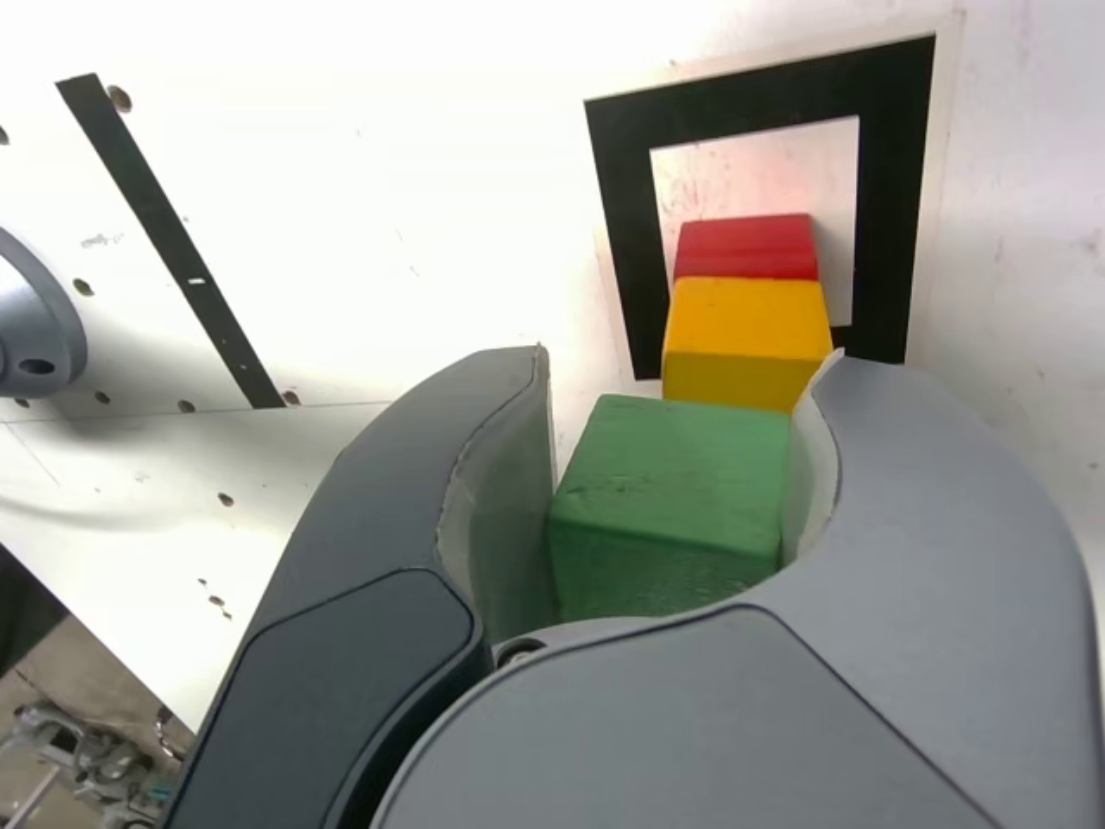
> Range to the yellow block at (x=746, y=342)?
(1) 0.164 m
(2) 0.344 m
(1) 0.164 m
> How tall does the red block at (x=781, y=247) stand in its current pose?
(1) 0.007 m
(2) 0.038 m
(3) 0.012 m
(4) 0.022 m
(2) 0.038 m
